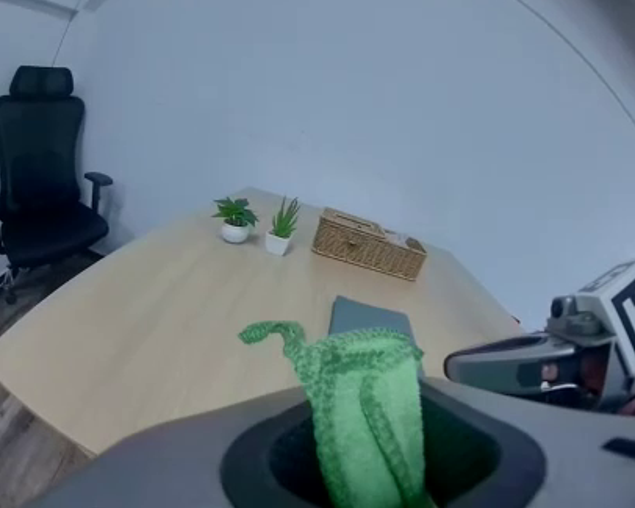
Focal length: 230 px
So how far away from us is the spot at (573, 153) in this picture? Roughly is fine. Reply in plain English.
30 inches.
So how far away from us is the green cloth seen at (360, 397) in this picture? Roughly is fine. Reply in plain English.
3 inches.
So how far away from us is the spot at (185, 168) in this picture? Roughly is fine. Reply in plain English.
44 inches.
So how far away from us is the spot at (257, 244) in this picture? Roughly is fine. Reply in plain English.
23 inches.
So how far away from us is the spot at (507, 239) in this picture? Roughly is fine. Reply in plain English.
40 inches.
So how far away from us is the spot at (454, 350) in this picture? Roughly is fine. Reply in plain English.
15 inches.
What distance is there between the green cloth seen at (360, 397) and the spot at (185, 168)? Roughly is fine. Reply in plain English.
roughly 53 inches
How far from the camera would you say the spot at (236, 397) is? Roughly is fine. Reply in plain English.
Depth: 9 inches.
